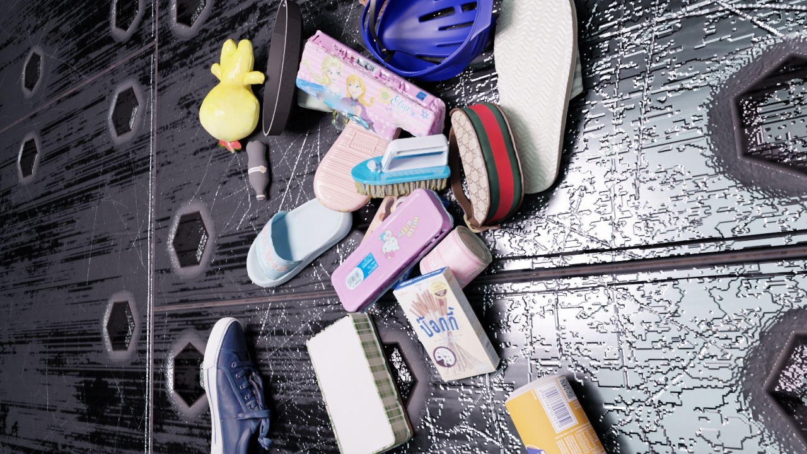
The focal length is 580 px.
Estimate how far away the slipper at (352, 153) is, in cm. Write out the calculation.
Opposite edges: (372, 131), (329, 208)
Actual size across the line of sight: about 13.5 cm
Size in pixels = sqrt((372 - 329)^2 + (208 - 131)^2) = 88 px
Distance from the camera = focal length * actual size / size in pixels = 580 * 13.5 / 88 = 89.0 cm
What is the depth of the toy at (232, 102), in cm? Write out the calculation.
Opposite edges: (250, 41), (221, 146)
Actual size across the line of sight: about 20.6 cm
Size in pixels = sqrt((250 - 221)^2 + (146 - 41)^2) = 109 px
Distance from the camera = focal length * actual size / size in pixels = 580 * 20.6 / 109 = 109.6 cm
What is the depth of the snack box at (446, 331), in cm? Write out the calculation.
Opposite edges: (419, 276), (474, 376)
Actual size across the line of sight: about 15.0 cm
Size in pixels = sqrt((474 - 419)^2 + (376 - 276)^2) = 114 px
Distance from the camera = focal length * actual size / size in pixels = 580 * 15.0 / 114 = 76.3 cm
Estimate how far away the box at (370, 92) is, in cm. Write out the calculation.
Opposite edges: (302, 53), (440, 133)
Actual size across the line of sight: about 23.0 cm
Size in pixels = sqrt((440 - 302)^2 + (133 - 53)^2) = 160 px
Distance from the camera = focal length * actual size / size in pixels = 580 * 23.0 / 160 = 83.4 cm
